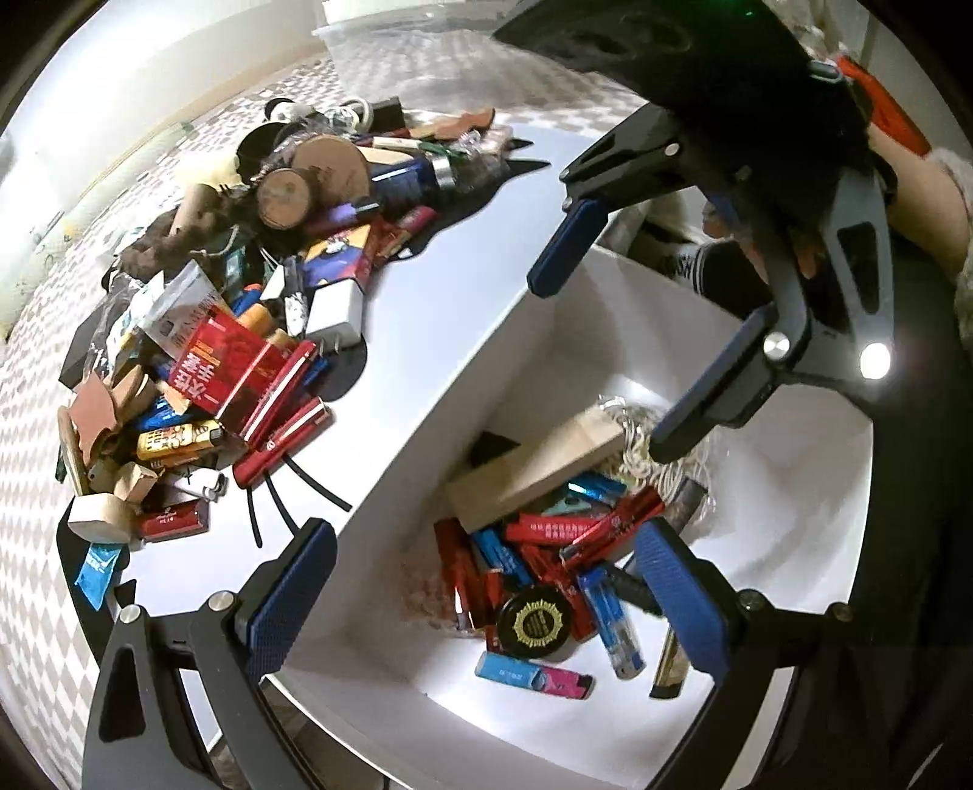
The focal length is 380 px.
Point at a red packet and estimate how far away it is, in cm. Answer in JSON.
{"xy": [228, 366], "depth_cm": 20.9}
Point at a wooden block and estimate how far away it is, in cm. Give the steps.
Pixel: (525, 473)
Edge pixels: (454, 511), (618, 424)
Apparent size = √((618 - 454)² + (511 - 424)²) = 186 px
Physical size ≈ 12.3 cm
Distance from the camera = focal length · physical size / apparent size = 380 · 12.3 / 186 = 25.1 cm
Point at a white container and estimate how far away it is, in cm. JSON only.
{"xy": [393, 686], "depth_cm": 19.1}
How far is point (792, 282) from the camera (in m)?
0.068
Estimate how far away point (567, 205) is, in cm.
15.9
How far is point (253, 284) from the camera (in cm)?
29.5
